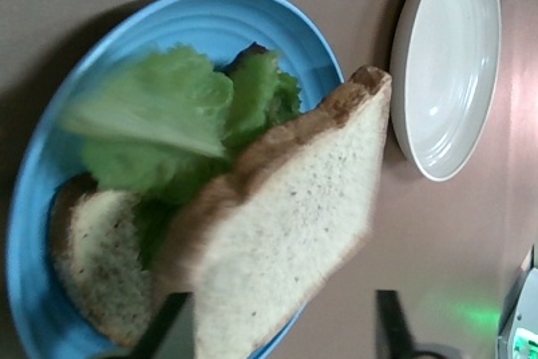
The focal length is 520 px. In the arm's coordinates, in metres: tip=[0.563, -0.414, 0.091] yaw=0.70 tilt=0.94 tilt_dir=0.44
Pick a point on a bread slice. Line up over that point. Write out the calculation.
Bread slice: at (262, 236)
Spot straight below the gripper: (205, 277)
Gap right in the picture: about 0.027 m
Gap up in the picture: about 0.004 m
Picture right, in the arm's axes = (cos(yaw), sin(yaw)) = (cos(0.70), sin(0.70)) = (0.765, 0.644)
Picture up, in the arm's axes = (-sin(yaw), cos(yaw)) = (-0.644, 0.765)
Move = gap right * picture right + gap up * picture up = 0.027 * (0.765, 0.644) + 0.004 * (-0.644, 0.765) = (0.018, 0.020) m
New position = tip + move = (0.563, -0.414) + (0.018, 0.020) = (0.581, -0.394) m
Length of the move = sqrt(0.018^2 + 0.020^2) = 0.027 m
Lined up already (within 0.02 m)? 0.027 >= 0.02, so no
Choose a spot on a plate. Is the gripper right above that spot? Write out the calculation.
Plate: at (443, 68)
Spot straight below the gripper: (205, 277)
Gap right in the picture: about 0.340 m
Gap up in the picture: about 0.013 m
Picture right, in the arm's axes = (cos(yaw), sin(yaw)) = (cos(0.70), sin(0.70)) = (0.765, 0.644)
Picture up, in the arm's axes = (-sin(yaw), cos(yaw)) = (-0.644, 0.765)
Move = gap right * picture right + gap up * picture up = 0.340 * (0.765, 0.644) + 0.013 * (-0.644, 0.765) = (0.252, 0.229) m
New position = tip + move = (0.563, -0.414) + (0.252, 0.229) = (0.815, -0.185) m
Length of the move = sqrt(0.252^2 + 0.229^2) = 0.341 m
Lined up (within 0.02 m)? 0.341 >= 0.02, so no
